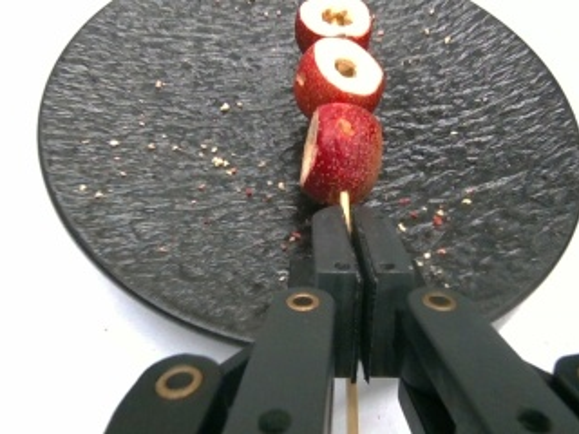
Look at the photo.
- the thin wooden skewer seen at <346, 210> z distance from camera: 10.9 centimetres.
- the surface at <263, 37> z distance from camera: 18.9 centimetres.
- the surface at <549, 103> z distance from camera: 16.2 centimetres.
